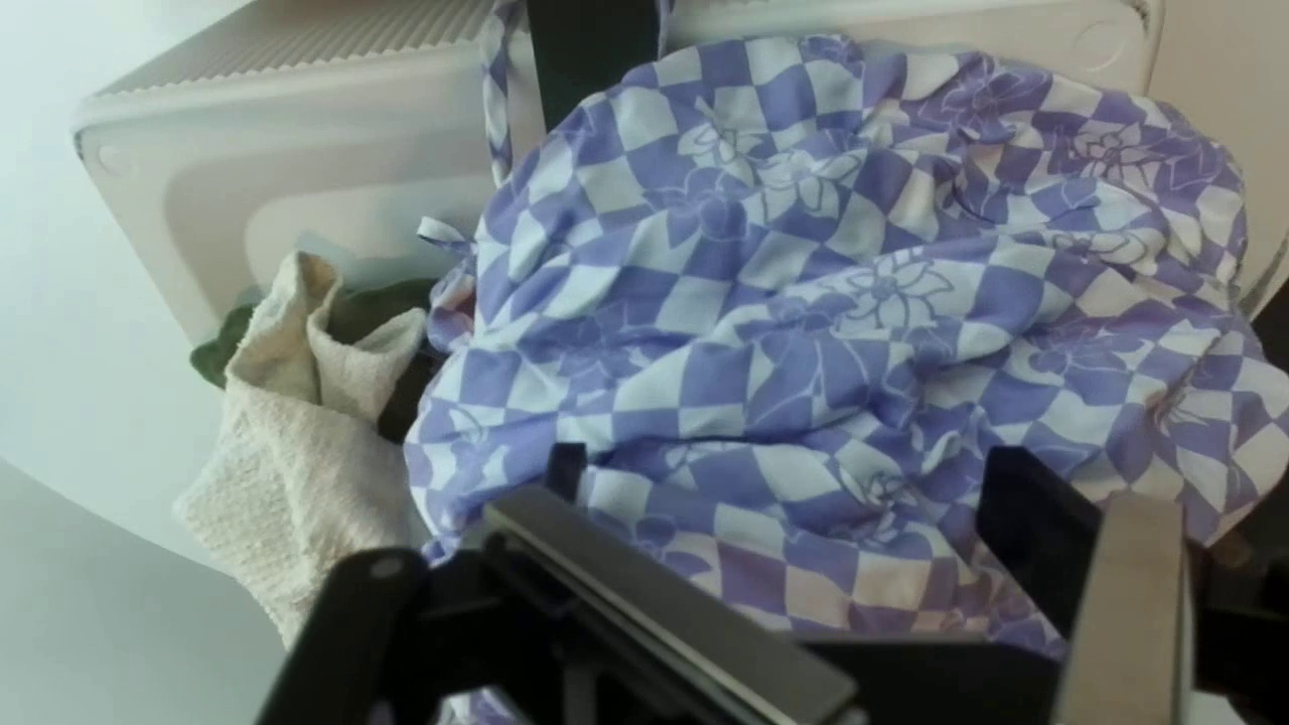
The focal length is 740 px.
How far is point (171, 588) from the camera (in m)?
1.01
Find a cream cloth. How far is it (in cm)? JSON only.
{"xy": [292, 463], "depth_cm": 24.5}
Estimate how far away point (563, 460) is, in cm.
14.2
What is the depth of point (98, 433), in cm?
58.7
